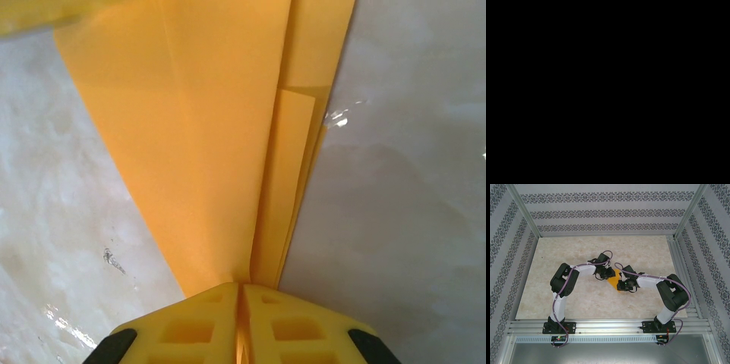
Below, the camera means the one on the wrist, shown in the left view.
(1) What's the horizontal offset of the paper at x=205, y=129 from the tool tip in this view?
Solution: 0.4 in to the left.
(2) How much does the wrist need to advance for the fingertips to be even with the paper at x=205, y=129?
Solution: Around 0.4 in.
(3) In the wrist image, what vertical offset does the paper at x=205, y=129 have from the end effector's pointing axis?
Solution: 2.0 in up.
